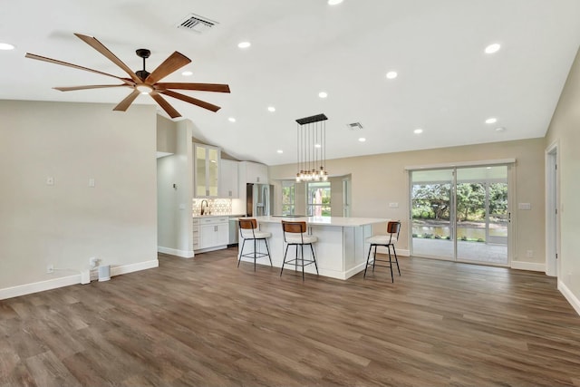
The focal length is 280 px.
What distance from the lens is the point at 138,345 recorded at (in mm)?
2490

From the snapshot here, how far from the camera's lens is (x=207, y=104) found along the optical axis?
10.6 feet

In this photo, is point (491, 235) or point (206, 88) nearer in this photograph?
point (206, 88)

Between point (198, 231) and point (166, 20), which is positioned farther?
point (198, 231)

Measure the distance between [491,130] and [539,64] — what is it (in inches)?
71.5

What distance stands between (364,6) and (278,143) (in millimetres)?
4475

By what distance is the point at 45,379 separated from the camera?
2049mm

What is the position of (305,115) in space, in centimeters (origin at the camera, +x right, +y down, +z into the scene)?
(30, -146, 523)

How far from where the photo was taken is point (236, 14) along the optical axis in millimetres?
2529

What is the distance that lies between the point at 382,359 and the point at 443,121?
417 cm

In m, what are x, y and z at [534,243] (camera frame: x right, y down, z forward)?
(4.38, 0.89, 5.02)

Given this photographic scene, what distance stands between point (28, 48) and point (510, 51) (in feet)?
16.7

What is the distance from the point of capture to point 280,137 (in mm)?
6445

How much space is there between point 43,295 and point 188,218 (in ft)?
9.02

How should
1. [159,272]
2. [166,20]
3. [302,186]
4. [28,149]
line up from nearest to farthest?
[166,20] → [28,149] → [159,272] → [302,186]

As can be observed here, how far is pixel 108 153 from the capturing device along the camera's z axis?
4.74 meters

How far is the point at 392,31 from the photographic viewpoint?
2904 mm

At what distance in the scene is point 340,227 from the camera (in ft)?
14.8

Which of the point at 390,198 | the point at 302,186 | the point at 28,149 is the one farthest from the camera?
the point at 302,186

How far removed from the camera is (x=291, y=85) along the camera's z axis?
4191mm

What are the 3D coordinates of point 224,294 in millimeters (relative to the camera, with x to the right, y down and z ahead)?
(-900, 1378, 3832)

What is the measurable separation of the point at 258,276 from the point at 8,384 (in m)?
3.05

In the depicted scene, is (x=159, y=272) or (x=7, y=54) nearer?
(x=7, y=54)
